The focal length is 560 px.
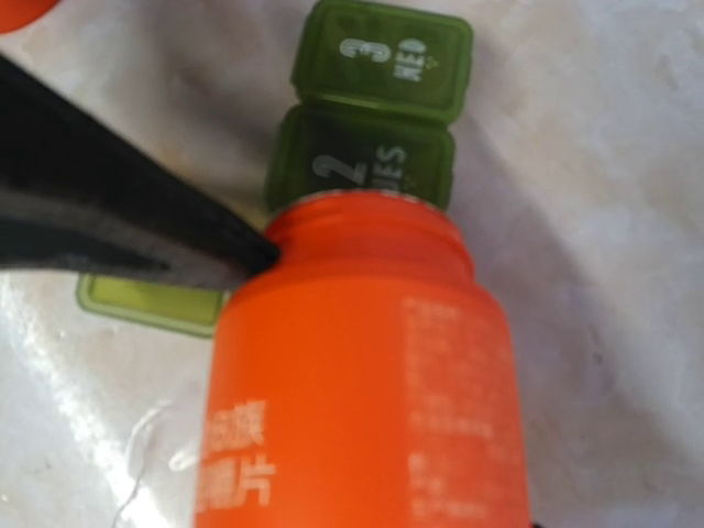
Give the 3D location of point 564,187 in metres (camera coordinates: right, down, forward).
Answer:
(0.061, -0.021, 0.150)

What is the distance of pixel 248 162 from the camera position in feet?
0.50

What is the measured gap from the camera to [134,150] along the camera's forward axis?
6.7cm

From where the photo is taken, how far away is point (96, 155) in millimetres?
61

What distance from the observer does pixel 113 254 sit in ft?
0.27

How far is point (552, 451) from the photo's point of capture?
14.0 cm

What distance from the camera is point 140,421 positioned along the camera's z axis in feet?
0.47

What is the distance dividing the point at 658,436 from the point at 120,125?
0.579 ft

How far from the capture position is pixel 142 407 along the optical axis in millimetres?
144

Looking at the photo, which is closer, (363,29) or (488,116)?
(363,29)

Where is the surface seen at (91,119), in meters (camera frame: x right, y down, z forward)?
(-0.030, -0.017, 0.061)

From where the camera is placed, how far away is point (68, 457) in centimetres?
14.2

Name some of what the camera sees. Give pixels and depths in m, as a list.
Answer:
- red bottle [363, 385]: 0.068 m

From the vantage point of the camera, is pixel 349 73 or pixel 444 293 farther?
pixel 349 73

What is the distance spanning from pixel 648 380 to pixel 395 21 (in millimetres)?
116

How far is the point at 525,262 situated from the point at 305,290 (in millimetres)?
89

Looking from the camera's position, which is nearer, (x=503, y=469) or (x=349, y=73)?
(x=503, y=469)
